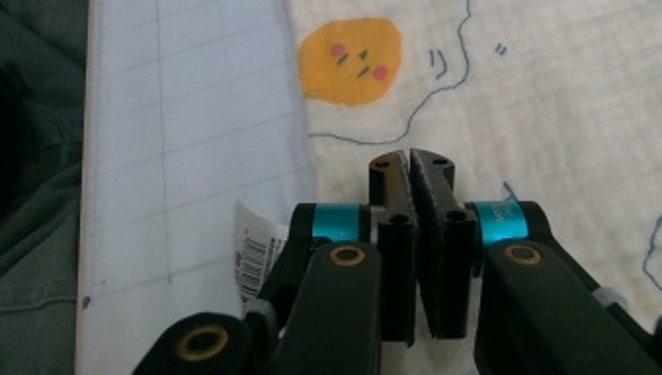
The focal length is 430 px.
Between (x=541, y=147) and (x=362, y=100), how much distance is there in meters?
0.053

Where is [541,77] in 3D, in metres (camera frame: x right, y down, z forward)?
(0.062, -0.032, 0.118)

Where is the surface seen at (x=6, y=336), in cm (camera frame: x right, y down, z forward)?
(-13.9, 6.4, 19.5)

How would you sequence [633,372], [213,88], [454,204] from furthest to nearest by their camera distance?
1. [213,88]
2. [454,204]
3. [633,372]

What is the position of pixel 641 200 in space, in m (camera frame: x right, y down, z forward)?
(0.077, 0.003, 0.100)

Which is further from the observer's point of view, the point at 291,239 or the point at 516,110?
the point at 516,110

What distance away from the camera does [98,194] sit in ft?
0.451

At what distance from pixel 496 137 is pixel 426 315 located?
5.7 centimetres

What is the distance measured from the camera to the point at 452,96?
4.83 inches

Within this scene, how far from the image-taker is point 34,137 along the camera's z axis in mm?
267

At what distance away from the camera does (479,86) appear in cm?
12.2

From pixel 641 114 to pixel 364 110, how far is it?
77mm

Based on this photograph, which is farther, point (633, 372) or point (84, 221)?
point (84, 221)

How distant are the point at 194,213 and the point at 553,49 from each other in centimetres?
11.7

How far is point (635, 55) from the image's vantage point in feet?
0.376

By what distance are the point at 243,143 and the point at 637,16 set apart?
12.6 centimetres

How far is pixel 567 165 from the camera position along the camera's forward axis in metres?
0.107

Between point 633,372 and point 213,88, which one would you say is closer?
point 633,372

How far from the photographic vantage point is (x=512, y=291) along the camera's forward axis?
0.059 metres

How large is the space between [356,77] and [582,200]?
7.4 centimetres

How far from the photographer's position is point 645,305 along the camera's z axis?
92 mm

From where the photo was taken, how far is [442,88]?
0.408ft

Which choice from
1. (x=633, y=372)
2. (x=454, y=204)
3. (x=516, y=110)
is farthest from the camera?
(x=516, y=110)
